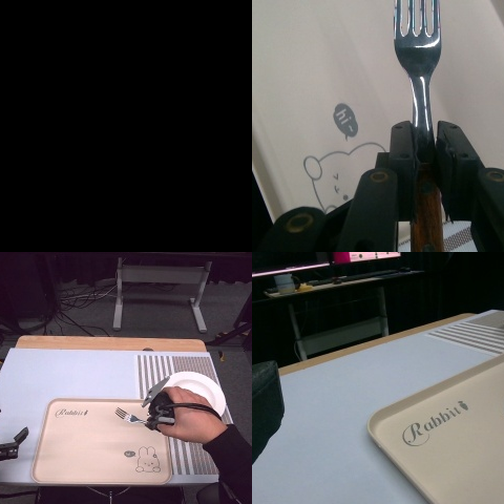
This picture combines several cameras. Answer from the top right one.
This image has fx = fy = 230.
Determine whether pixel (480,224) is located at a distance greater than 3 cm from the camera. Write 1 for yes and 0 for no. 1
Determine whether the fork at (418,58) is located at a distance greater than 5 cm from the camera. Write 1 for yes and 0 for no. 1
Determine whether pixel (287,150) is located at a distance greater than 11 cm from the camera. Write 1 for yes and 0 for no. 1
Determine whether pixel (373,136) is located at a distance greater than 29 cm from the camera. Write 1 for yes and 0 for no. 0
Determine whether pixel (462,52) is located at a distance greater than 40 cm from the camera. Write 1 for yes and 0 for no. 0
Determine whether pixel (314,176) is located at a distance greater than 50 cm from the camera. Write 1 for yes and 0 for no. 0
